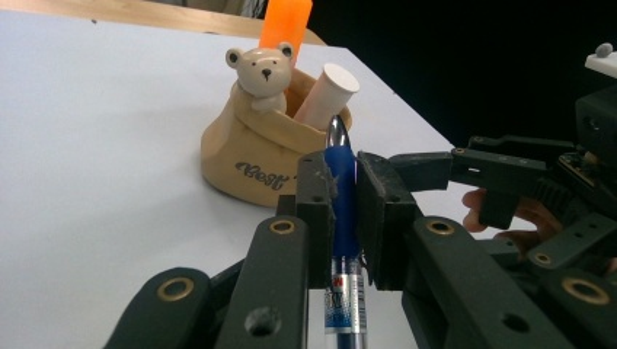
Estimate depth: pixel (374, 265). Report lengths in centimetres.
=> 7.7cm
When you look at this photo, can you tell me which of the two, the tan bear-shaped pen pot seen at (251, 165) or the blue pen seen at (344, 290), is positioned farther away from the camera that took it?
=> the tan bear-shaped pen pot
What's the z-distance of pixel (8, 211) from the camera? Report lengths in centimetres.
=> 15.3cm
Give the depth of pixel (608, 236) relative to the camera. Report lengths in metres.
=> 0.130m
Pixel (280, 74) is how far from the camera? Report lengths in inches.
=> 6.4in
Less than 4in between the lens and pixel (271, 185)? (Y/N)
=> N
